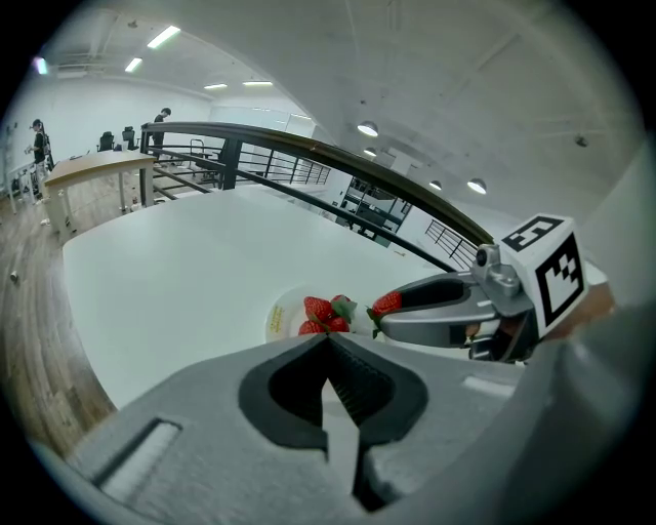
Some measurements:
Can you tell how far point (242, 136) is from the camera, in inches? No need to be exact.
~23 inches
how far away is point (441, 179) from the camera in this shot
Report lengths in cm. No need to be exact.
~573 centimetres
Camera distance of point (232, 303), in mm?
~177 millimetres
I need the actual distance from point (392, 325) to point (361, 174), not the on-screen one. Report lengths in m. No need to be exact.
~0.59 metres
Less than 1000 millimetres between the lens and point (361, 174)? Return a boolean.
true
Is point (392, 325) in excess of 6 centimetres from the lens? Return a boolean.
true
